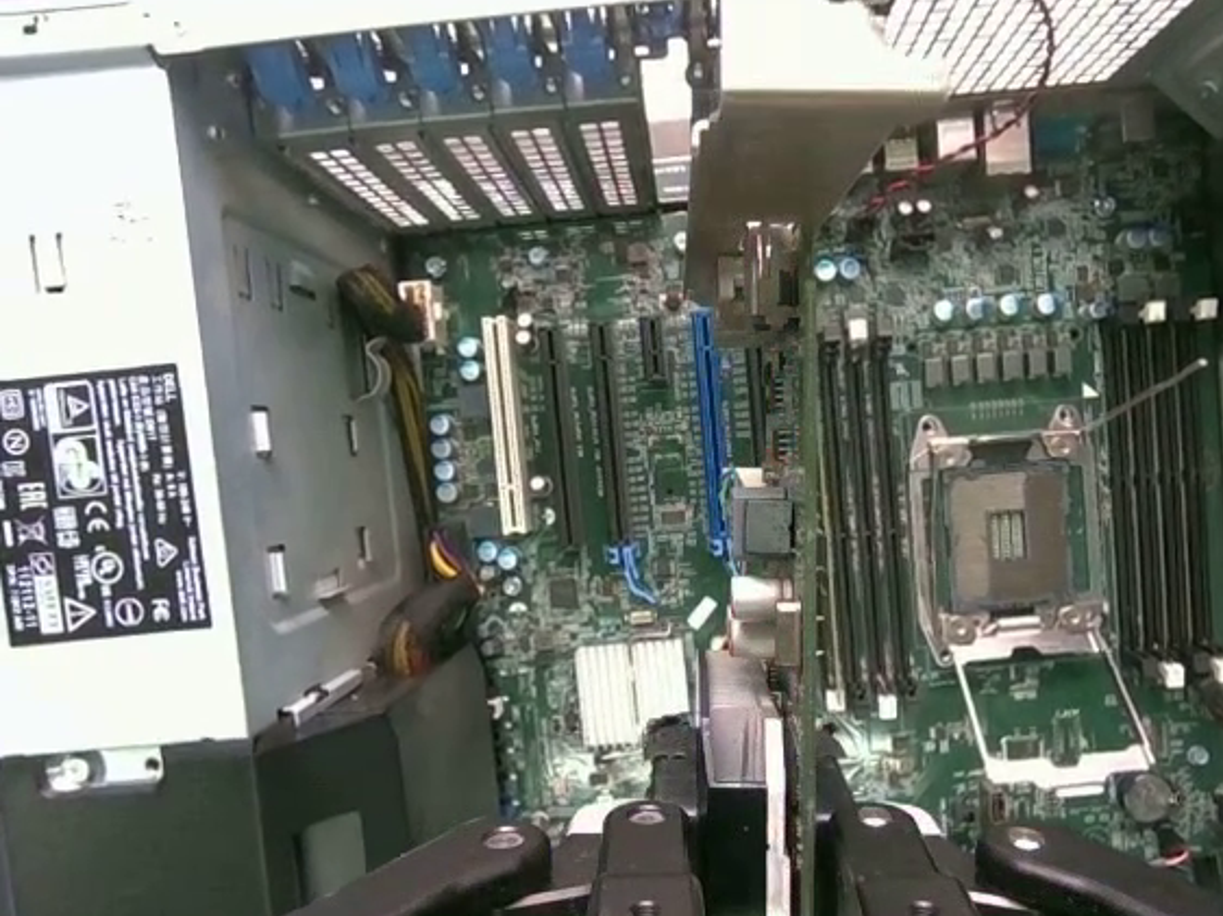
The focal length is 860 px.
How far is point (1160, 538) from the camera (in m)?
0.35
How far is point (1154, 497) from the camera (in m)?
0.35
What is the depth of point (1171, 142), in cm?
33.9
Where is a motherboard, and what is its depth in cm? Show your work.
Location: (1013, 534)
Edge pixels: (443, 522), (1216, 481)
Size in pixels = √((1216 - 443)² + (522 - 481)²) = 774 px
True size ≈ 31.4 cm
Depth = focal length × true size / size in pixels = 860 × 31.4 / 774 = 34.9 cm
